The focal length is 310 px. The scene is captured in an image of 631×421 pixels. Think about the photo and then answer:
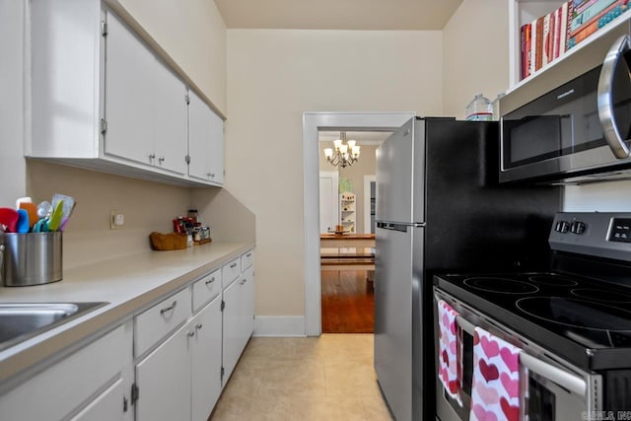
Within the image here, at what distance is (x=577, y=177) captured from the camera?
3.83ft

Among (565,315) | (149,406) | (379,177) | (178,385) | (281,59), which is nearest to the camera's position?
(565,315)

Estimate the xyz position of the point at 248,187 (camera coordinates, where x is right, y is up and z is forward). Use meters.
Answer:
(-0.63, 0.21, 2.94)

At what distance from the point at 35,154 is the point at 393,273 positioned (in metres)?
1.69

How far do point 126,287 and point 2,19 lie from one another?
110cm

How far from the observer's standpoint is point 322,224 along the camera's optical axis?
7.11 metres

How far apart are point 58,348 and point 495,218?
1.60 metres

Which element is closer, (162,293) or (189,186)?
(162,293)

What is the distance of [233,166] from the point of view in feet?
9.62

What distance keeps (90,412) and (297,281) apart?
2186 millimetres

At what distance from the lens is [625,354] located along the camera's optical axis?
2.07 ft

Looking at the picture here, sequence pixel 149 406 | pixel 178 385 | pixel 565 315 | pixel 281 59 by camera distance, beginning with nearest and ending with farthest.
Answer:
1. pixel 565 315
2. pixel 149 406
3. pixel 178 385
4. pixel 281 59

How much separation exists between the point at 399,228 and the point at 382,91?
1.81 meters

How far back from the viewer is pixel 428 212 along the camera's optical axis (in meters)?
1.42

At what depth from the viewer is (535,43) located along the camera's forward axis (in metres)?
1.24

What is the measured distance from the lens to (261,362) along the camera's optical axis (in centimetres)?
242

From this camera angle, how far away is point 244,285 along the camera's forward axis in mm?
2445

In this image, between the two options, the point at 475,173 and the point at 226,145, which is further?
the point at 226,145

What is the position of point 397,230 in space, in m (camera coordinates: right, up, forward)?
(0.43, -0.10, 1.64)

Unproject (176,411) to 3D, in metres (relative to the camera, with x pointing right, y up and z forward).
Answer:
(-0.57, -0.83, 1.29)

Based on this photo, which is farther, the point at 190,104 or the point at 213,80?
the point at 213,80

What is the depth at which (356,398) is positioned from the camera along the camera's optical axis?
1964 mm

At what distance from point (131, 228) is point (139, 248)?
16 cm
